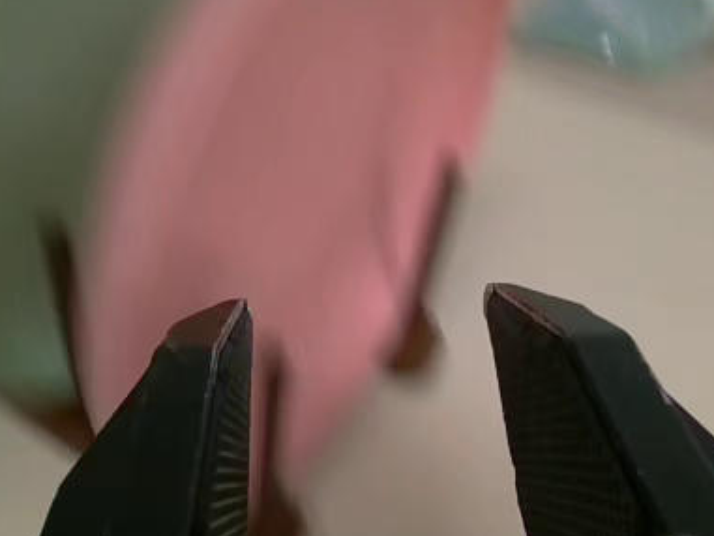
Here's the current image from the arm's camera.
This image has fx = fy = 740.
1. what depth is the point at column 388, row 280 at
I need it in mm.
255
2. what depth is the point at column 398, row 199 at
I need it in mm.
245
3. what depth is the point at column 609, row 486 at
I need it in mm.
66
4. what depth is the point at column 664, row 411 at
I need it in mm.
69
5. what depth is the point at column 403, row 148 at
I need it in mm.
234
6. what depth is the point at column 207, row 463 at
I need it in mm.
64
